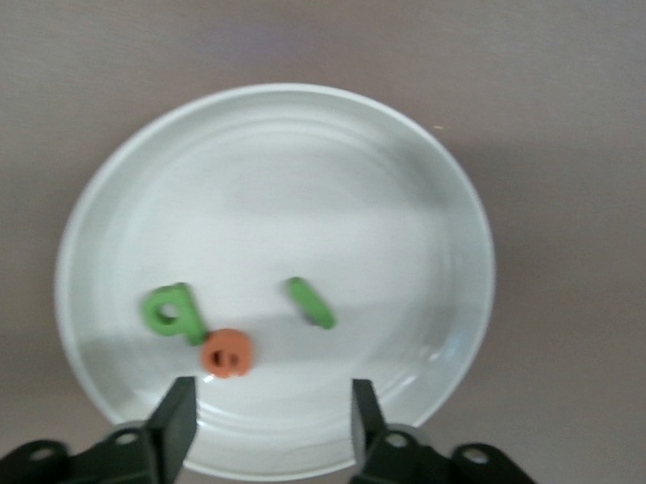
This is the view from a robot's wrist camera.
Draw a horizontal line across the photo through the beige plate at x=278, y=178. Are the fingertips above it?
no
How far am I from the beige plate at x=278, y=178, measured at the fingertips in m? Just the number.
0.097
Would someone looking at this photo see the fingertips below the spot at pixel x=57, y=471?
no
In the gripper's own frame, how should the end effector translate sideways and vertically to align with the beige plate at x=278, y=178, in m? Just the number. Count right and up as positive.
[-0.001, 0.086]
